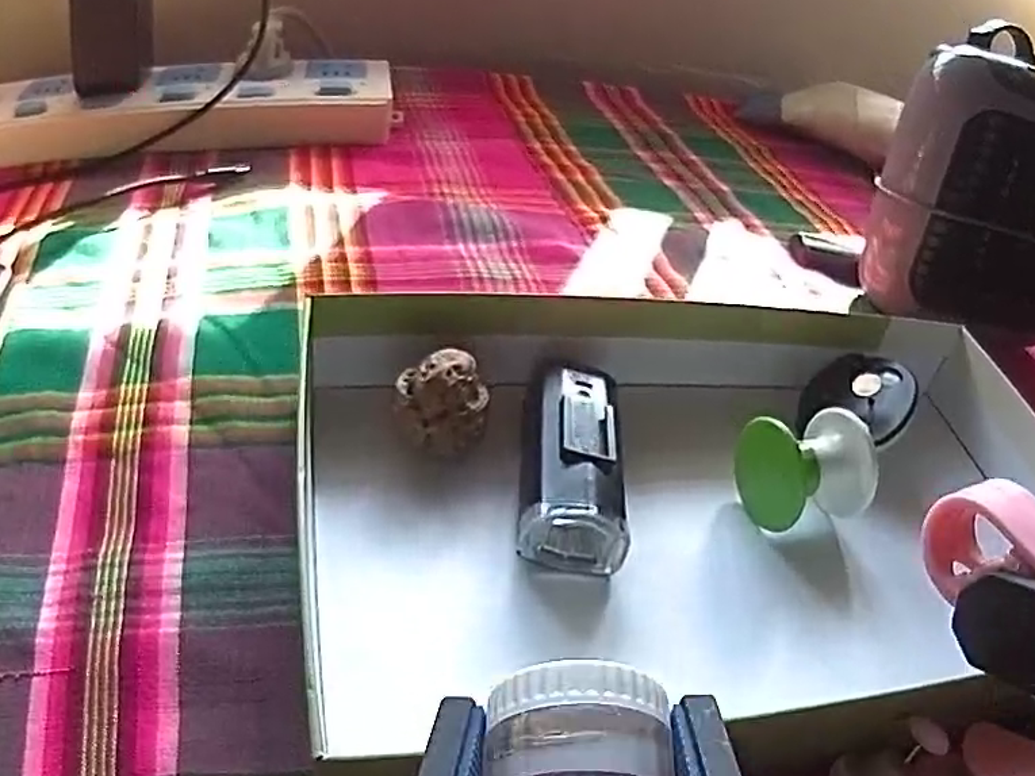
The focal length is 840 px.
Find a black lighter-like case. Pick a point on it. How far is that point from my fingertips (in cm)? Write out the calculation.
Where the fingertips would meet: at (574, 726), depth ≈ 13.1 cm
Black lighter-like case: at (571, 469), depth ≈ 21.6 cm
Forward = object depth − fingertip depth = 21.6 − 13.1 = 8.5 cm
Right of the fingertips ≈ -0.1 cm
Down from the fingertips ≈ -4.5 cm
Straight-line distance = √(forward² + right² + down²) = √(8.5² + (-0.1)² + (-4.5)²) = 9.6 cm
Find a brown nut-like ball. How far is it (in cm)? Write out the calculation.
Pixel: (443, 399)
Edge pixels: (422, 358), (470, 447)
Apparent size = √((470 − 422)² + (447 − 358)²) = 101 px
Actual size ≈ 2.8 cm
Depth = focal length × actual size ÷ apparent size = 840 × 2.8 ÷ 101 = 23.3 cm
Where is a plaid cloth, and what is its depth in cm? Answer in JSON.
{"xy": [37, 672], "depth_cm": 16.7}
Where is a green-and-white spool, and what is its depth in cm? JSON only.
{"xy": [801, 469], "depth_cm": 22.6}
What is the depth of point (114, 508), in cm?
20.6
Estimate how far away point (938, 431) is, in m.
0.30
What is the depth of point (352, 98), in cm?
36.9
